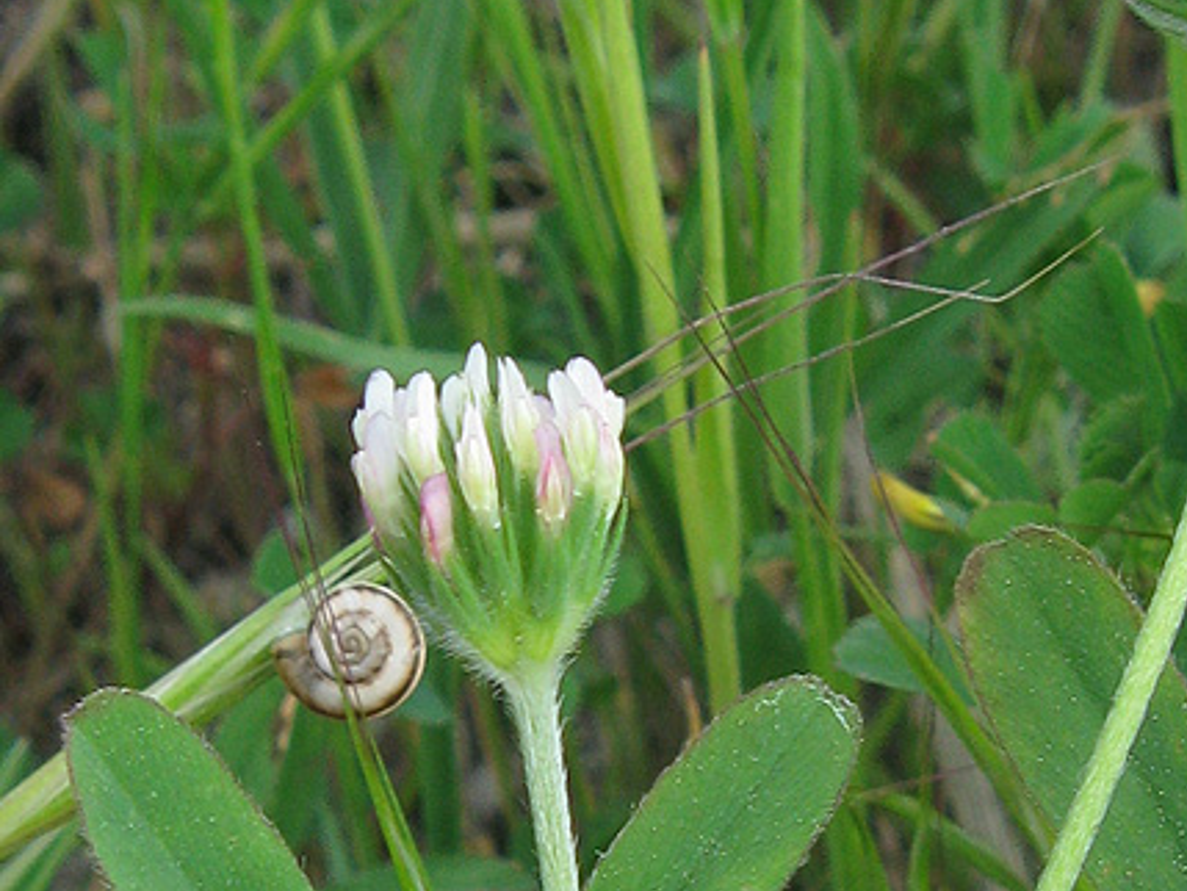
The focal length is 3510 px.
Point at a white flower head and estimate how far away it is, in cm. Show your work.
Pixel: (496, 504)
Edges: (457, 372), (549, 673)
Span in pixels = sqrt((549 - 457)^2 + (673 - 372)^2) = 315 px
Actual span: about 1.4 cm
Depth = focal length * actual span / span in pixels = 3510 * 1.4 / 315 = 15.6 cm
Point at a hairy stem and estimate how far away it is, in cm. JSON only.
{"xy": [1133, 684], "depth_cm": 15.1}
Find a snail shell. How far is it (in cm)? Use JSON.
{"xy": [355, 654], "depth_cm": 16.9}
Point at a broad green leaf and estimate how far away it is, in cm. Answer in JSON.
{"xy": [1169, 770], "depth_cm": 16.3}
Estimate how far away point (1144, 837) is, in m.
0.162
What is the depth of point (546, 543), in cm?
15.2
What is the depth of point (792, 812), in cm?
16.0
